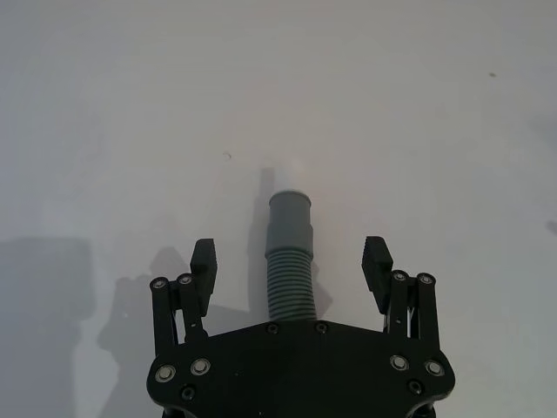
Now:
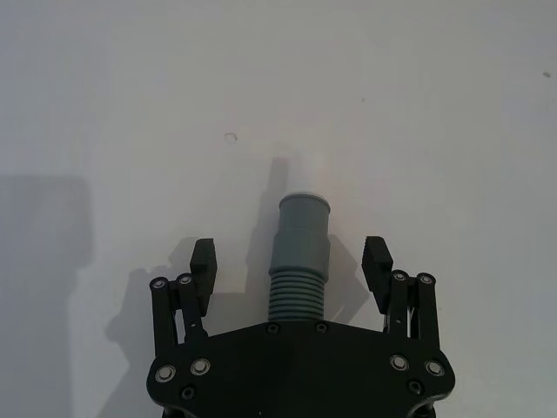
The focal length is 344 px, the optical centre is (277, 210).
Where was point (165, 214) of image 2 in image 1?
[178, 221]
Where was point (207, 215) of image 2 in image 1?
[212, 218]
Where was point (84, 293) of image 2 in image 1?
[120, 288]
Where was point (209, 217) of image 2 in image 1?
[213, 220]
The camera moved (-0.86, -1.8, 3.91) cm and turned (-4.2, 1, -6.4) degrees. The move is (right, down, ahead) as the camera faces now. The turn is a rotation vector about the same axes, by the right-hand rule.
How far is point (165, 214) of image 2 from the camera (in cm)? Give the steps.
In image 1: (178, 221)
Lens distortion: small
Without the rotation = (178, 221) rotated by (4.2, -1, 6.4) degrees = (172, 184)
Disparity in y = 184 − 214 = -30 px
Pixels from centre = 184 − 210 = -26 px
Depth = (focal length × move down − pixels from centre × move ahead) ÷ disparity = (344 × (-1.8) − (-26) × 3.91) ÷ (-30) = (-619.2 − (-101.66)) ÷ (-30) = -517.54 ÷ (-30) = 17.3 cm
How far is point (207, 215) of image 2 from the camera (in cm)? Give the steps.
In image 1: (212, 218)
Lens distortion: small
Without the rotation = (212, 218) rotated by (4.2, -1, 6.4) degrees = (207, 185)
Disparity in y = 185 − 215 = -30 px
Pixels from centre = 185 − 210 = -25 px
Depth = (focal length × move down − pixels from centre × move ahead) ÷ disparity = (344 × (-1.8) − (-25) × 3.91) ÷ (-30) = (-619.2 − (-97.75)) ÷ (-30) = -521.45 ÷ (-30) = 17.4 cm
